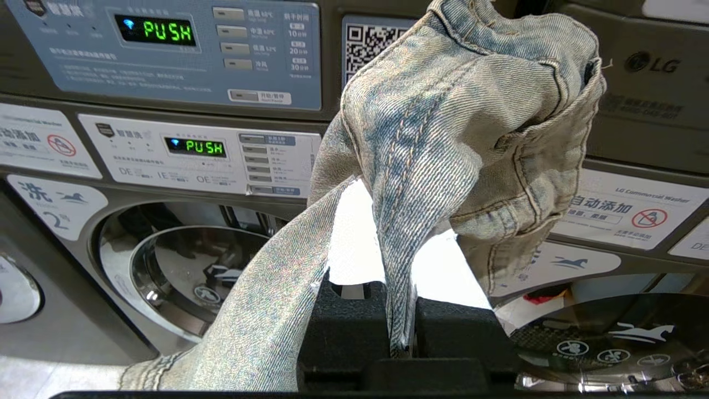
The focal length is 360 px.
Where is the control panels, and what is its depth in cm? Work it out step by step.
Pixel: (167, 56)
Endpoints: (37, 55), (319, 55)
Span in the image = 319 − 37 = 282 px
Physical span ≈ 28.1 cm
Distance = focal length × physical span / span in the image = 360 × 28.1 / 282 = 35.9 cm
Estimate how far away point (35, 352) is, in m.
1.042
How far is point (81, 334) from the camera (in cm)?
93.8
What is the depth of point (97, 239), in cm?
59.8
